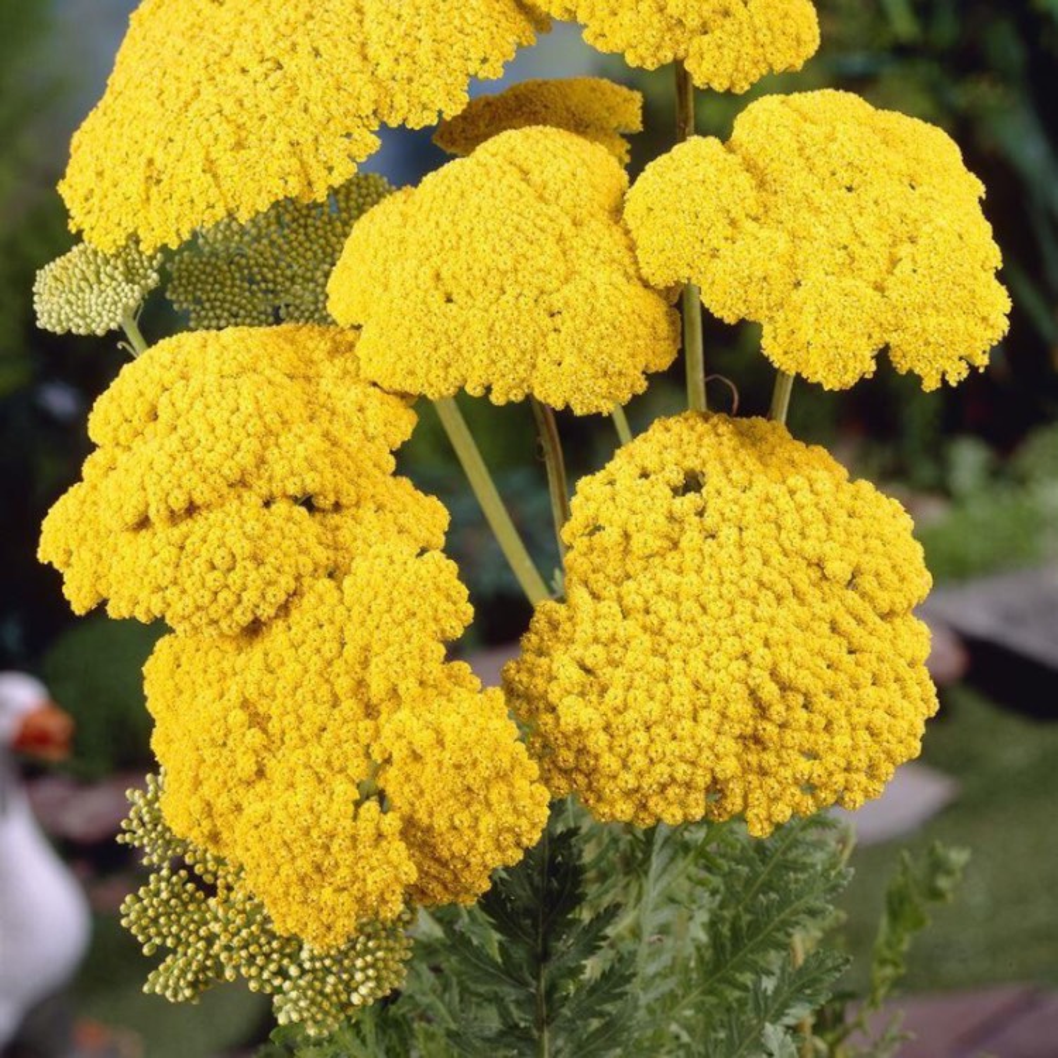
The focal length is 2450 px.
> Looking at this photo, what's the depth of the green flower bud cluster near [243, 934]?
0.627 m
